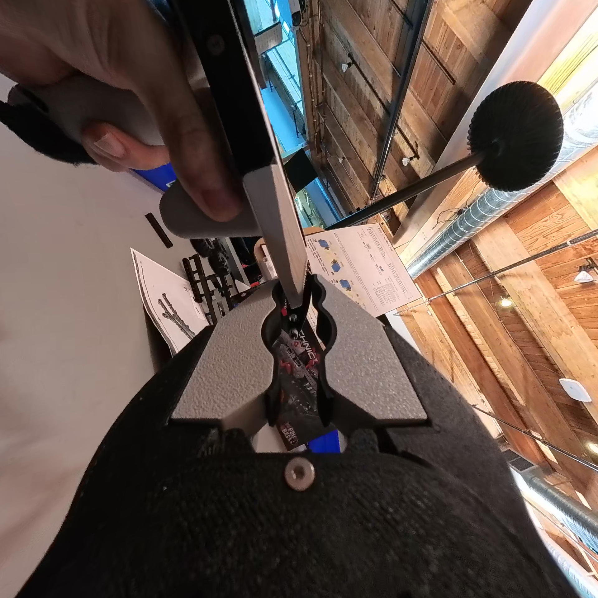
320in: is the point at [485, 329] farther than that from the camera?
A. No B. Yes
A.
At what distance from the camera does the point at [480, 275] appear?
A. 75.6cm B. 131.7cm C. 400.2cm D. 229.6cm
C.
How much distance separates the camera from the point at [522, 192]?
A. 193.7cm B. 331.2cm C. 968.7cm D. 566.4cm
A.
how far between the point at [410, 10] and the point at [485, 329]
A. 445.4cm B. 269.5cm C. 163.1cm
A.
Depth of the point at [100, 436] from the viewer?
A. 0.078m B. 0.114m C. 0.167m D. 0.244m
C.
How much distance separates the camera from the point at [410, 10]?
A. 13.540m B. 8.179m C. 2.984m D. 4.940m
C.
